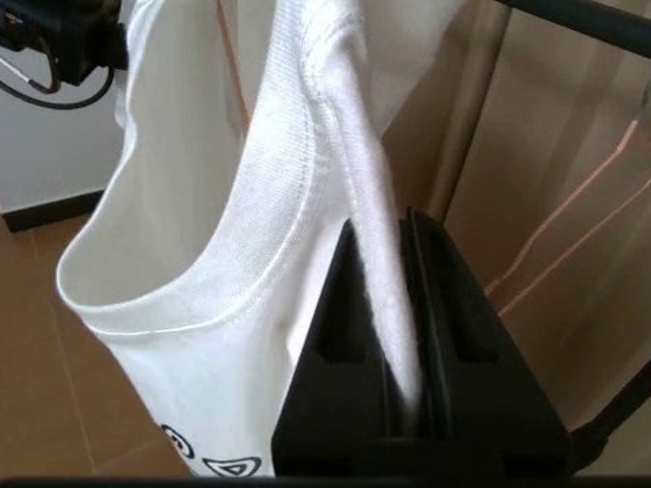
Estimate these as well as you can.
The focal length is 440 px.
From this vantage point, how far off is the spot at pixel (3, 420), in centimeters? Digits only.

122.6

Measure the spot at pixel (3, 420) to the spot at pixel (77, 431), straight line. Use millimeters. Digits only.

198

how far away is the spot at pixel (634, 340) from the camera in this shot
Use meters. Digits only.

0.615

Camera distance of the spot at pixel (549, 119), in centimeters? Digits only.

62.2

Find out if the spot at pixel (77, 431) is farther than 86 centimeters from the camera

Yes

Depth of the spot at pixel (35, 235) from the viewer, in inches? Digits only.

70.8

